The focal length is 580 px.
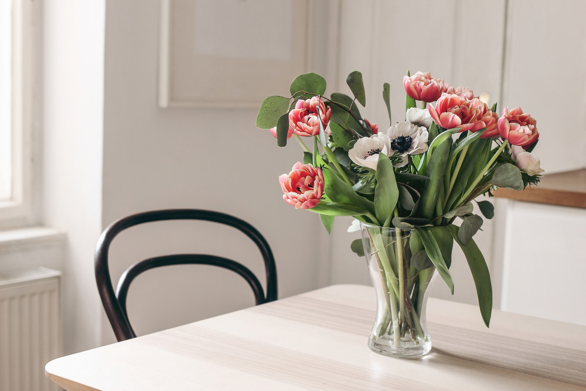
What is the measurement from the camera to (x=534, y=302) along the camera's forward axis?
5.41ft

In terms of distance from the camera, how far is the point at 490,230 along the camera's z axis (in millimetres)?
2242

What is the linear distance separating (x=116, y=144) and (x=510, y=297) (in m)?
1.25

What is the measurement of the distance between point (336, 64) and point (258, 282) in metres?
1.48

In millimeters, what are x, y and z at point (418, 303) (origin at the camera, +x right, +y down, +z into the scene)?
(186, 159, 861)

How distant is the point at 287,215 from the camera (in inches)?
95.3

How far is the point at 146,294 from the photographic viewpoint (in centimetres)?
190

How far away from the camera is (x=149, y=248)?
74.5 inches

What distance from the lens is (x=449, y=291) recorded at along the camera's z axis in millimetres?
2354

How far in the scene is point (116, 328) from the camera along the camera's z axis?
1.06 meters

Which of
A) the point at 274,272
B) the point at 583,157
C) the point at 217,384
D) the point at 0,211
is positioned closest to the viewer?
the point at 217,384

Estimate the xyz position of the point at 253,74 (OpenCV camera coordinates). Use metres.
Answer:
(-0.15, -0.44, 2.13)

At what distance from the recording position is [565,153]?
2.16m

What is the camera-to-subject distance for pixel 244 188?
2.21 metres

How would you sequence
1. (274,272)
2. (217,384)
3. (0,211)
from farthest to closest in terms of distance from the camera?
(0,211), (274,272), (217,384)

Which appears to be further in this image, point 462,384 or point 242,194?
point 242,194

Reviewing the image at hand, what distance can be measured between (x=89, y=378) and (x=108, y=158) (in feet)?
3.50

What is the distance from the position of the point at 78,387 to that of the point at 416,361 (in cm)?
48

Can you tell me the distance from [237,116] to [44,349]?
39.5 inches

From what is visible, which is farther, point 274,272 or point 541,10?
point 541,10

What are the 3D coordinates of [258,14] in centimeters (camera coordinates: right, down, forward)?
(-13, -66, 213)

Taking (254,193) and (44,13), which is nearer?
(44,13)

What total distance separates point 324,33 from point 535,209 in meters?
1.28
